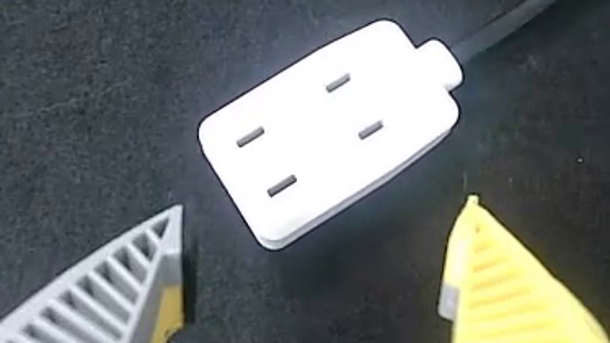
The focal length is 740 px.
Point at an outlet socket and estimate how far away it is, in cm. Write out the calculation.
Pixel: (330, 131)
Endpoints: (229, 192), (450, 53)
Apparent span = sqrt((450 - 229)^2 + (192 - 53)^2) = 261 px
True span: about 5.5 cm
Distance from the camera = focal length * true span / apparent span = 740 * 5.5 / 261 = 15.6 cm
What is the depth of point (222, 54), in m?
0.177
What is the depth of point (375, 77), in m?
0.153
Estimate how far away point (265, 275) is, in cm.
16.3
